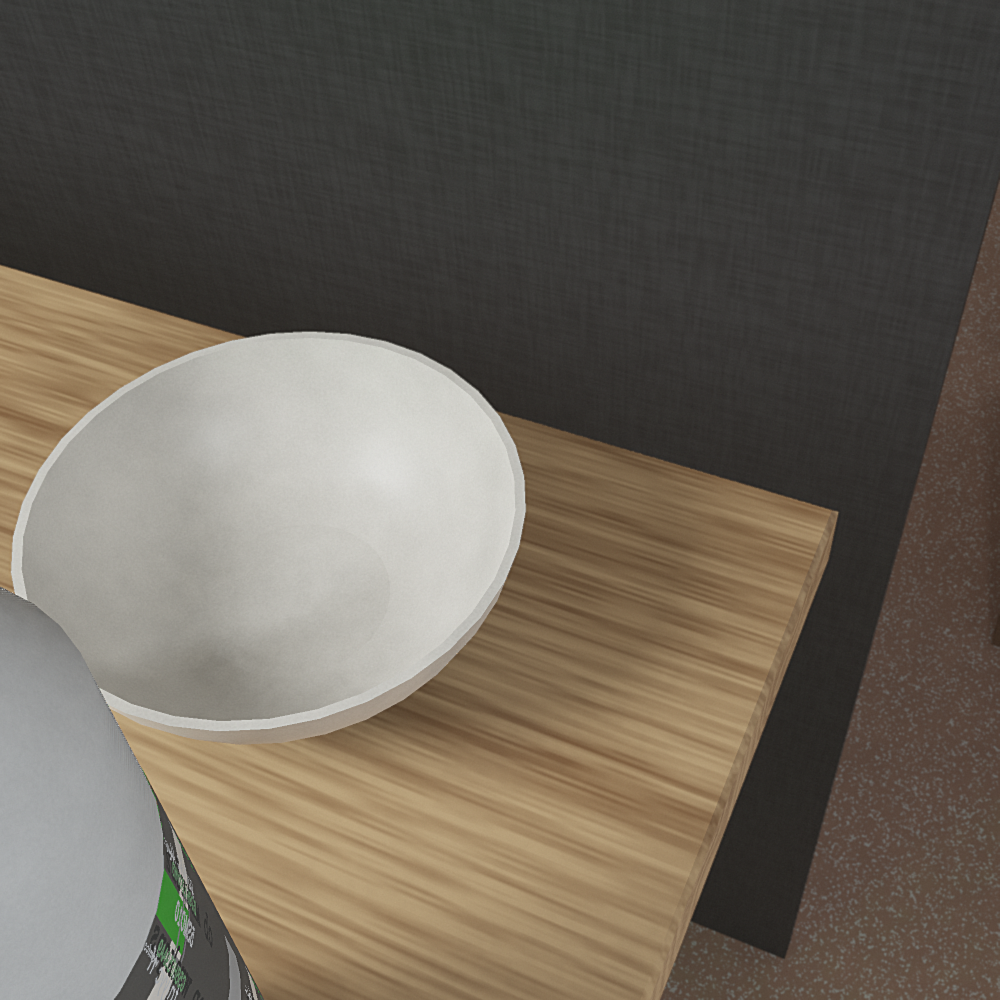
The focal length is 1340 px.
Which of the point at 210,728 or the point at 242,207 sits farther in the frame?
the point at 242,207

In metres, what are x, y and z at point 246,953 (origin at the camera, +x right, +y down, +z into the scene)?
(-0.068, 0.122, 0.362)

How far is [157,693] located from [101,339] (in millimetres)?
184

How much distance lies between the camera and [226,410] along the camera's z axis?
454mm

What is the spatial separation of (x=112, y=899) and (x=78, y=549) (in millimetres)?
240

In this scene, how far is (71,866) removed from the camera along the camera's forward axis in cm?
18.2

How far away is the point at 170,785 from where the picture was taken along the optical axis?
15.62 inches

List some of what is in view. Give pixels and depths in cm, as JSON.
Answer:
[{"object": "bowl", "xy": [273, 534], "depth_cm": 45.1}]

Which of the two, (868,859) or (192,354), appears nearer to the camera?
(192,354)

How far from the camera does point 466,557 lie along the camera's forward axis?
42.3cm

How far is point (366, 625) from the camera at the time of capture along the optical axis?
0.42m

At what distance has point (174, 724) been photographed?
0.35 metres

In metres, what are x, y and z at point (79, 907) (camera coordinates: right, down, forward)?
(-0.059, 0.057, 0.187)

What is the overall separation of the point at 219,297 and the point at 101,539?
50.9 cm

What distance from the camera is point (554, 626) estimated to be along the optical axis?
0.43 m

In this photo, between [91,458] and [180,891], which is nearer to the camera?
[180,891]

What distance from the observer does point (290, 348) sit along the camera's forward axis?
44.8cm

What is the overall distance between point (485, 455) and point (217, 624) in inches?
3.98
